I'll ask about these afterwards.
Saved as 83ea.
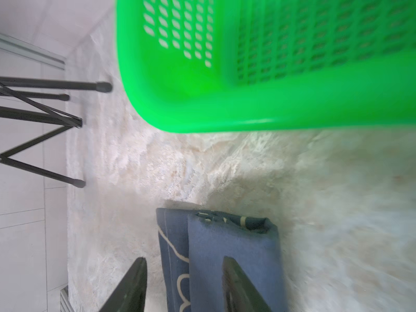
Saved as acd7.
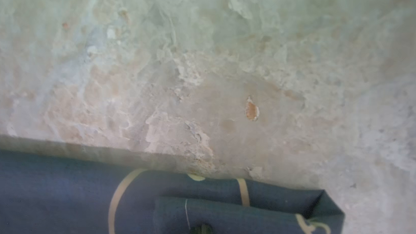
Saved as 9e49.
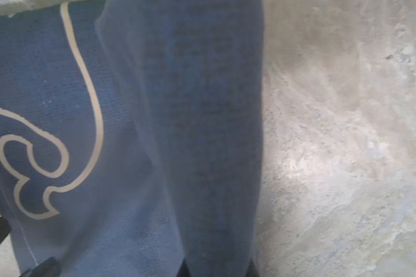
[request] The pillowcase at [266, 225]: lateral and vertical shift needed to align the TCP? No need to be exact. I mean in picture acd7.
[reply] The offset is 0.03 metres to the right and 0.01 metres up.
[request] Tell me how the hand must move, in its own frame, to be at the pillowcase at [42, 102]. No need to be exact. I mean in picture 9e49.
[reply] 0.12 metres to the left, 0.01 metres up and 0.10 metres forward to get there.
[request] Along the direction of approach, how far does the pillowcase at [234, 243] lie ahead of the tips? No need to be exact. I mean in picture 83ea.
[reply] About 0.04 metres, forward only.
